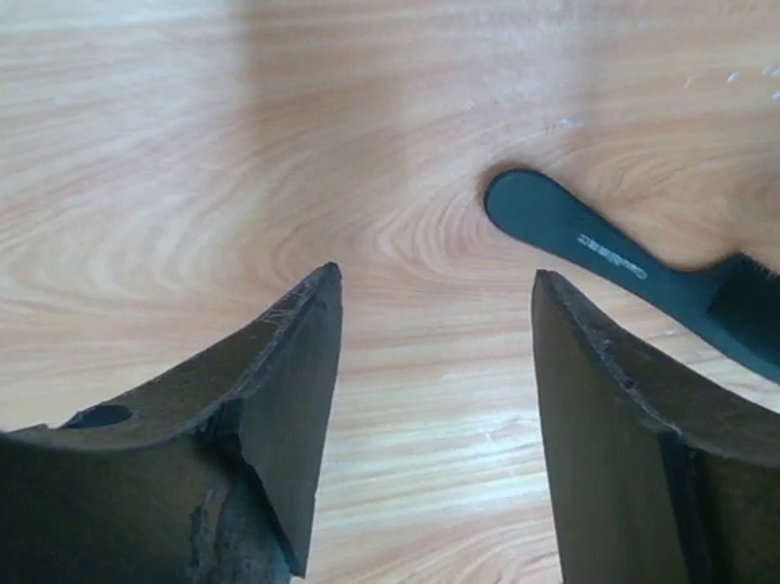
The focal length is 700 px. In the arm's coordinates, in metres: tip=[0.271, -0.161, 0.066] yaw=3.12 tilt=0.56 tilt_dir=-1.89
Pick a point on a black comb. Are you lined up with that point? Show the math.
Black comb: pixel (759, 318)
Where the gripper would land: (398, 190)
Offset right in the picture ≈ 0.131 m
Offset up in the picture ≈ -0.056 m
Picture right, in the arm's axes = (cos(yaw), sin(yaw)) = (cos(3.12), sin(3.12)) = (-1.000, 0.022)
Picture up, in the arm's axes = (-sin(yaw), cos(yaw)) = (-0.022, -1.000)
Move = offset right · picture right + offset up · picture up = 0.131 · (-1.000, 0.022) + (-0.056) · (-0.022, -1.000) = (-0.130, 0.059) m
Goal = tip + move = (0.271, -0.161) + (-0.130, 0.059) = (0.141, -0.102) m
Distance to move = √((-0.130)² + 0.059²) = 0.143 m
Lined up (within 0.02 m)? 0.143 ≥ 0.02, so no
